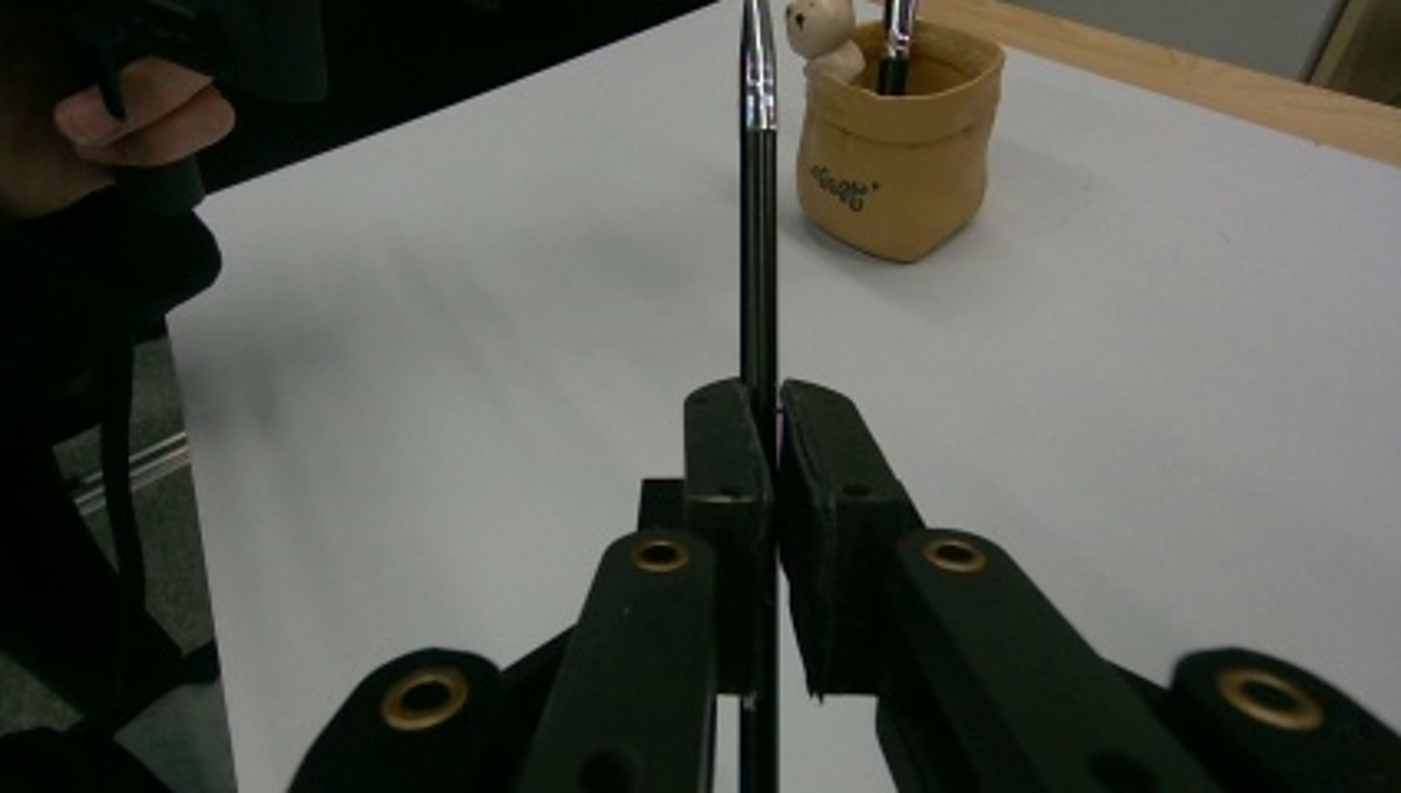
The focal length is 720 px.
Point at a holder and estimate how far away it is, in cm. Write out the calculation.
Pixel: (900, 147)
Edges: (806, 125), (985, 151)
Apparent size = sqrt((985 - 806)^2 + (151 - 125)^2) = 181 px
Physical size ≈ 7.4 cm
Distance from the camera = focal length * physical size / apparent size = 720 * 7.4 / 181 = 29.4 cm
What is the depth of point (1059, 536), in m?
0.220
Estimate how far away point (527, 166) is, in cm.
42.9
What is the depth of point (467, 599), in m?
0.234
